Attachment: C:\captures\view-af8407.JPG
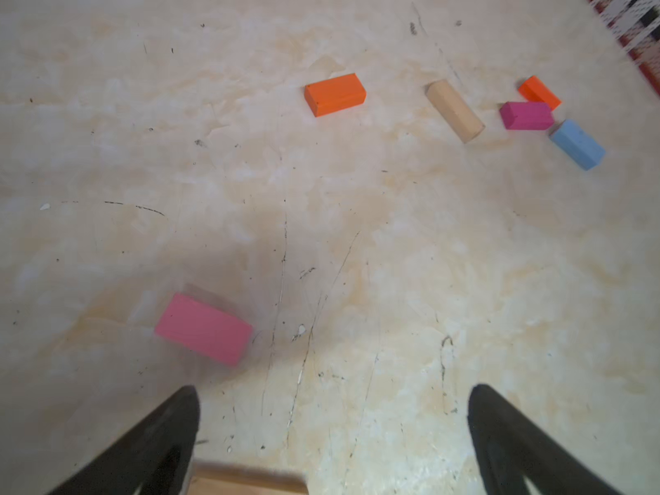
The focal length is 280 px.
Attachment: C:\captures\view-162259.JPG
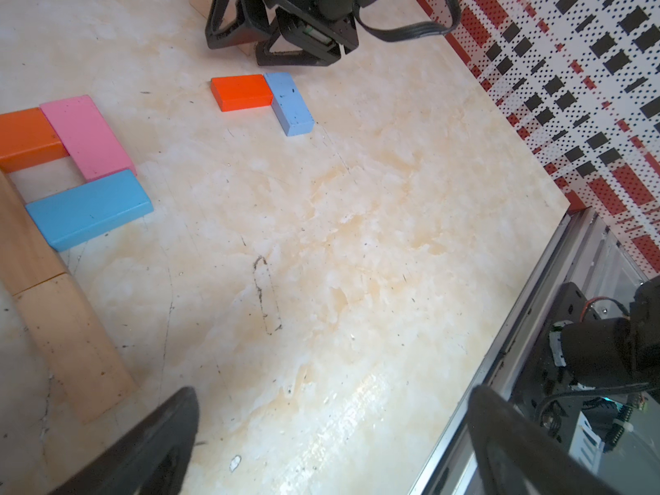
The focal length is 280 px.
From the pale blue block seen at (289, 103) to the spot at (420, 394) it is 27.8 cm.
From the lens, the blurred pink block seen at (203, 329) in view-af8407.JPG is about 20.3 cm away.
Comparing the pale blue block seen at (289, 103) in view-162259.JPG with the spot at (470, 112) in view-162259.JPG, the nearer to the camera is the pale blue block seen at (289, 103) in view-162259.JPG.
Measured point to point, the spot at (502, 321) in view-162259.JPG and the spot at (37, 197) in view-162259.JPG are 41.4 cm apart.
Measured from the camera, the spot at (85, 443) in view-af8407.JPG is 18.1 cm away.
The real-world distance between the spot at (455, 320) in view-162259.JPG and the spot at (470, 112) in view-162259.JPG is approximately 31.6 cm.
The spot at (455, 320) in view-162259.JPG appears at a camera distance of 28.1 cm.
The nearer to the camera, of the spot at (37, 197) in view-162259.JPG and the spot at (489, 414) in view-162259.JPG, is the spot at (489, 414) in view-162259.JPG.
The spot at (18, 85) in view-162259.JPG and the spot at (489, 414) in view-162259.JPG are 32.8 cm apart.
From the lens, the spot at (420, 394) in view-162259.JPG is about 23.8 cm away.
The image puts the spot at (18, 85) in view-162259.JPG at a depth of 19.7 cm.
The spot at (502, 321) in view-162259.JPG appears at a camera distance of 30.7 cm.
